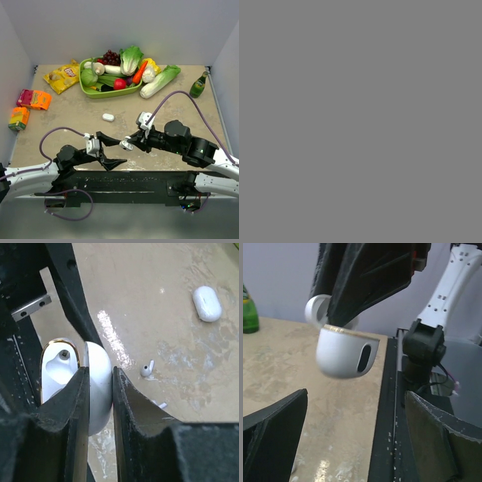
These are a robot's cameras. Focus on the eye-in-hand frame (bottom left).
Q1. How far does the closed case near x=207, y=304 lie from the point of view of this shot, in cm?
A1. Approximately 43.3 cm

Q2. how long the closed case near x=207, y=304 in real life
Give it in cm.
A2. Approximately 6.6 cm

Q3. Let's figure out how wide the closed case near x=207, y=304 is. Give it in cm.
A3. Approximately 4.1 cm

